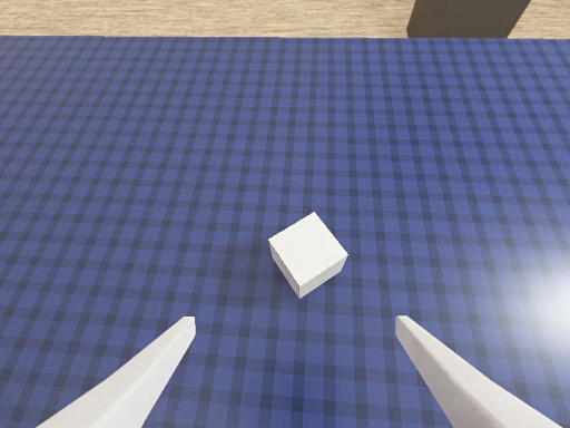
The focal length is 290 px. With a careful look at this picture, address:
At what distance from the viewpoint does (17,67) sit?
17.39 inches

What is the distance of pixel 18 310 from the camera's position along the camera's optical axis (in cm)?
26.7

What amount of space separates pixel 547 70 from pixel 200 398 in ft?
1.870

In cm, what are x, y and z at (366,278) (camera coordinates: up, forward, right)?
(-6.0, 26.8, 7.7)

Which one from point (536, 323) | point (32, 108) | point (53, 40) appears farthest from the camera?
point (53, 40)

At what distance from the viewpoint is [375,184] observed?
316 millimetres

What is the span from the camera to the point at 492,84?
38.2 centimetres

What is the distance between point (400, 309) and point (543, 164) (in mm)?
243

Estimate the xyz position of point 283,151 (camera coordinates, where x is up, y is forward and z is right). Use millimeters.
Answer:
(76, 343, -2)

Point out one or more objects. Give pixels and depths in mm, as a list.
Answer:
- cube (307, 254): 232 mm

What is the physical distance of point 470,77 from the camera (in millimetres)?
390

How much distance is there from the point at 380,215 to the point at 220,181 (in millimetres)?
179

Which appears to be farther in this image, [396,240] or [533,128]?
[533,128]

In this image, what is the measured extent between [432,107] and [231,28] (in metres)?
1.989

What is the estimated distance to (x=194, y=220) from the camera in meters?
0.304

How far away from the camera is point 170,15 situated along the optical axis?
2027 millimetres

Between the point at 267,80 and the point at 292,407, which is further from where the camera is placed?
the point at 267,80

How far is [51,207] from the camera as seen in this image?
0.319 meters
